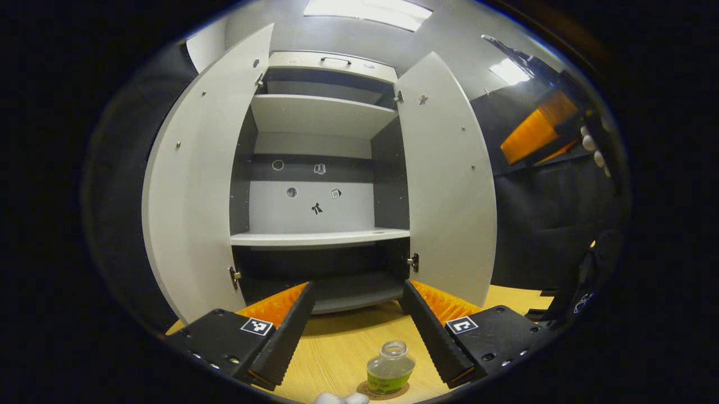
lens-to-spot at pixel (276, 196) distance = 23 in
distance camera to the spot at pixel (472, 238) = 11 in
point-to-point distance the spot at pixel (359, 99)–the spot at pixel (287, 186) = 19 in
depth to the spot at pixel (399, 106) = 20 in
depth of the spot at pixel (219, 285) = 8 in
